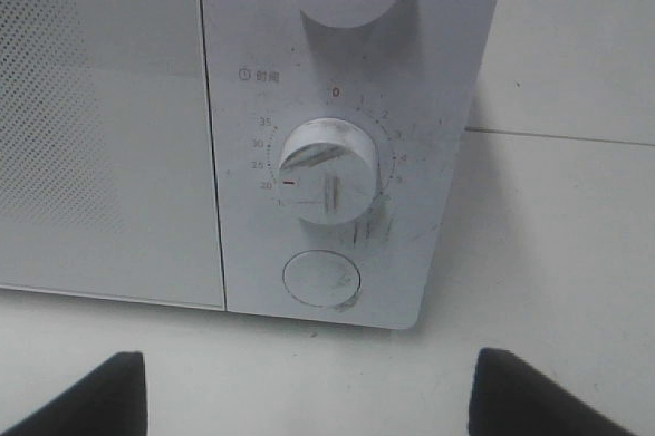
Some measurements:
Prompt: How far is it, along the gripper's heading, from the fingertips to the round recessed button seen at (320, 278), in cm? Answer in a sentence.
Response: The forward offset of the round recessed button seen at (320, 278) from the gripper's fingertips along the tool axis is 13.0 centimeters.

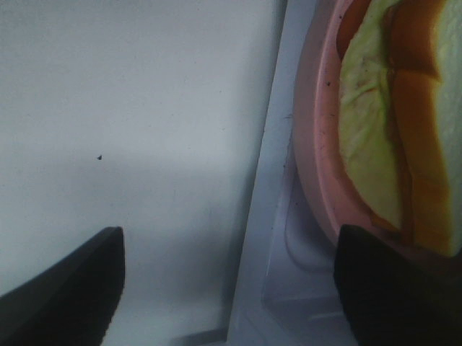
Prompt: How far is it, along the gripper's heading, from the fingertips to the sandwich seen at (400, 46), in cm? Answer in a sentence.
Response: The forward offset of the sandwich seen at (400, 46) from the gripper's fingertips along the tool axis is 8.2 centimeters.

